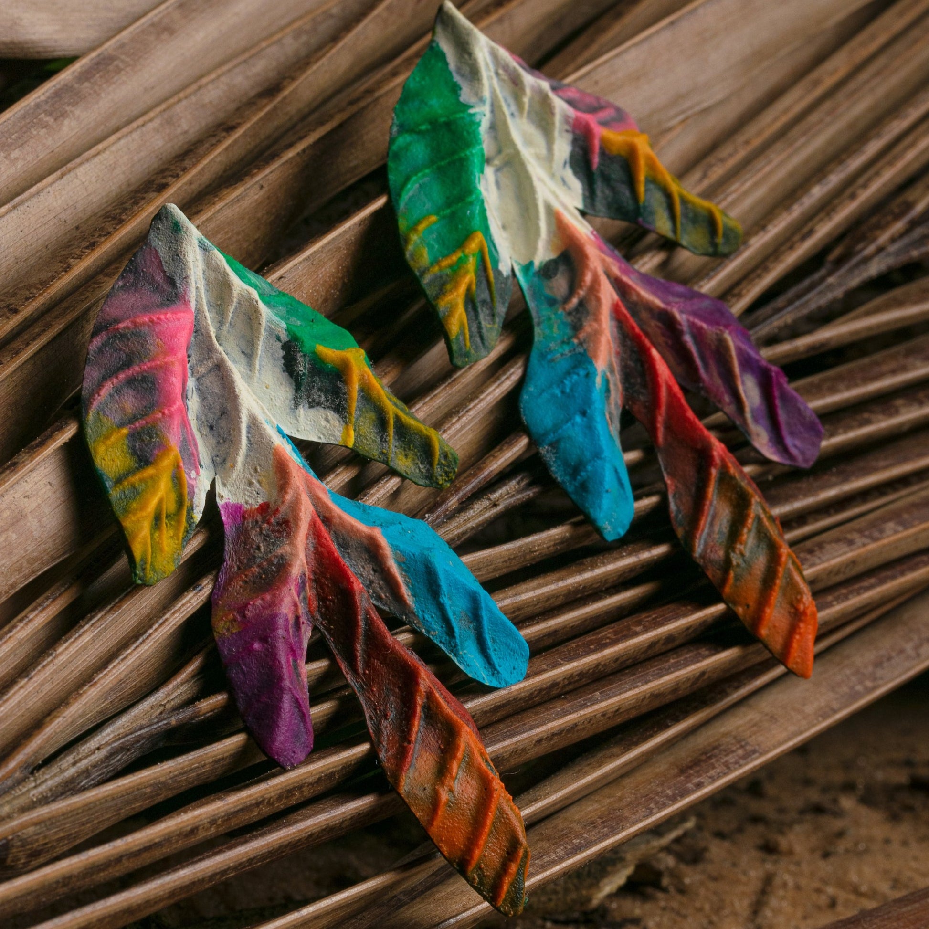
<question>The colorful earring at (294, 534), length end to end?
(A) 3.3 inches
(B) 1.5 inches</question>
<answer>A</answer>
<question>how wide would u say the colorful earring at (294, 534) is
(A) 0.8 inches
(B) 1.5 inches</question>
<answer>B</answer>
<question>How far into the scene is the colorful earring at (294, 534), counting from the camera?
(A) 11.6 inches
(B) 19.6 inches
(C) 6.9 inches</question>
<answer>C</answer>
